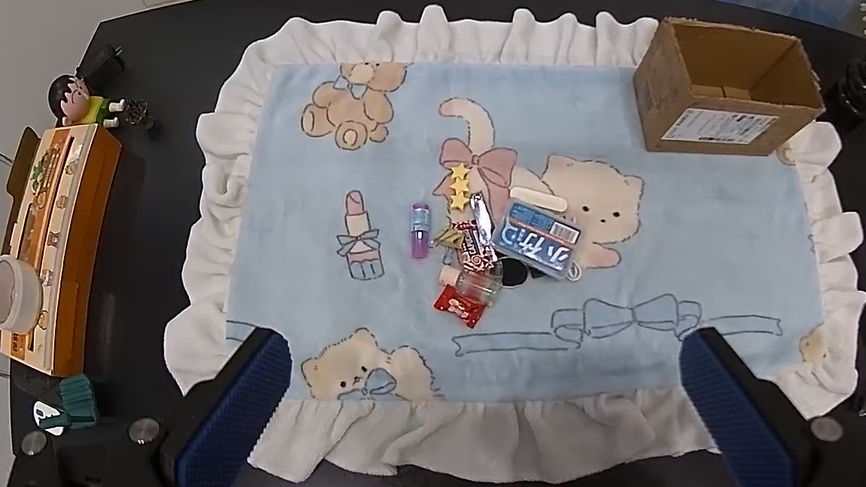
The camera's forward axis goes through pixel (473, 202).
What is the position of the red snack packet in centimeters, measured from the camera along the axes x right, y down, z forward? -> (-2.4, 9.9, 41.1)
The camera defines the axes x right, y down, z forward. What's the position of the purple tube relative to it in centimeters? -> (-6.4, 3.4, 43.7)
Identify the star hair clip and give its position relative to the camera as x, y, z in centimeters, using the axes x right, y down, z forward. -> (-2.7, -1.0, 45.8)
